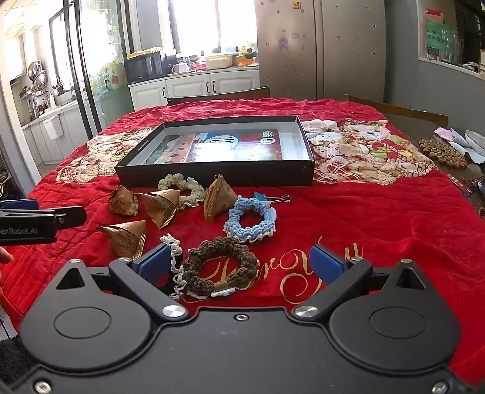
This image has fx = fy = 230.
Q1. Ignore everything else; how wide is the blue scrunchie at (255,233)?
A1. About 0.054 m

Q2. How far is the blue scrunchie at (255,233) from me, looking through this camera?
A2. About 0.234 m

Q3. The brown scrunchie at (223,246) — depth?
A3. About 0.224 m

